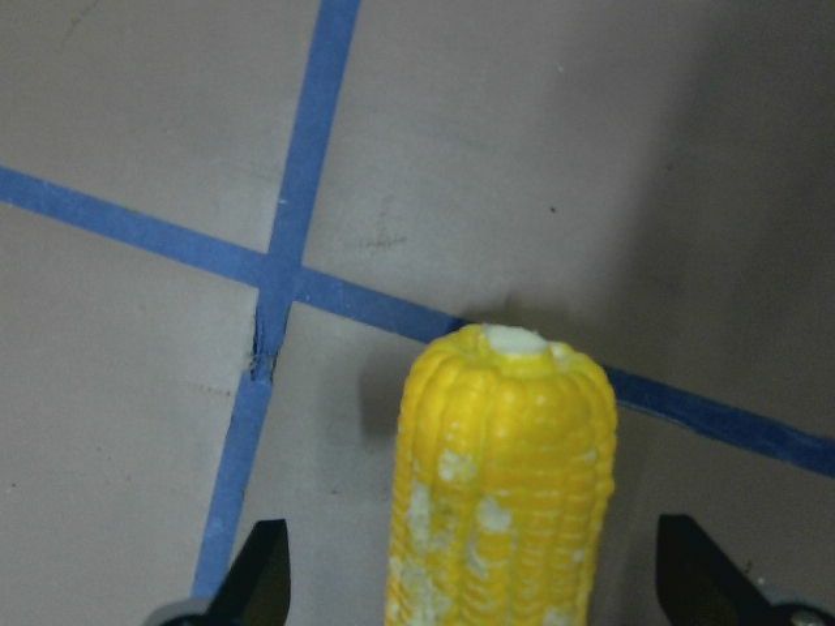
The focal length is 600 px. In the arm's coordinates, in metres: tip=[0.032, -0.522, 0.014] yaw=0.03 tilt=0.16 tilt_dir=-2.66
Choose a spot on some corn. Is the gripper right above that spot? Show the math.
Corn: at (505, 431)
Where the gripper would land: (468, 532)
Gap right in the picture ≈ 0.010 m
Gap up in the picture ≈ 0.042 m
Picture right, in the arm's axes = (cos(yaw), sin(yaw)) = (cos(0.03), sin(0.03)) = (1.000, 0.030)
Picture up, in the arm's axes = (-sin(yaw), cos(yaw)) = (-0.030, 1.000)
Move = gap right * picture right + gap up * picture up = 0.010 * (1.000, 0.030) + 0.042 * (-0.030, 1.000) = (0.009, 0.042) m
Target = tip + move = (0.032, -0.522) + (0.009, 0.042) = (0.041, -0.480) m
Distance to move = sqrt(0.009^2 + 0.042^2) = 0.043 m
Lined up (within 0.02 m)? 0.043 >= 0.02, so no
